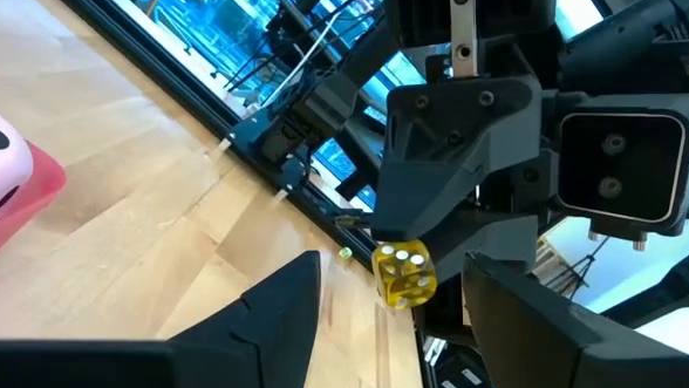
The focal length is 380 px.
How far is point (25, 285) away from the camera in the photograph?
0.230 m

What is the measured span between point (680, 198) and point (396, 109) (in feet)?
0.373

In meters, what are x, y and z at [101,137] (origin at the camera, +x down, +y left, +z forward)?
(-0.054, 0.232, 0.365)

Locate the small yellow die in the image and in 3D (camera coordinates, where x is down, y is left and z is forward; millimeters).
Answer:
(402,274), at (22, -16, 102)

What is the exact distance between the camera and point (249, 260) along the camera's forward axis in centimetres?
40.7

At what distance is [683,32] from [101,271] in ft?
1.227

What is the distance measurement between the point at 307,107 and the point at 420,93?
0.389 meters

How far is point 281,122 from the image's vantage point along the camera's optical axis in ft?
1.795

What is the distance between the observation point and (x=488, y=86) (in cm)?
13.6

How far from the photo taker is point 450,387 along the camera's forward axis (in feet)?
2.203

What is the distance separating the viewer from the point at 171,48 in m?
0.587

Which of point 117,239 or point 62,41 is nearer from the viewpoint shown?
point 117,239

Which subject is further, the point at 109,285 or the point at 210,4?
the point at 210,4

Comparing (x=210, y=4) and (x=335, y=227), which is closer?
(x=335, y=227)

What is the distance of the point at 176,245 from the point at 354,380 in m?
0.231

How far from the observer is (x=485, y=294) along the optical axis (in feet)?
0.290

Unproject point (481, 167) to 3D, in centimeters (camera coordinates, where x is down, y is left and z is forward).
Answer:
(-0.9, -4.5, 12.5)

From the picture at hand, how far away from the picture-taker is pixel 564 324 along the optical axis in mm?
63
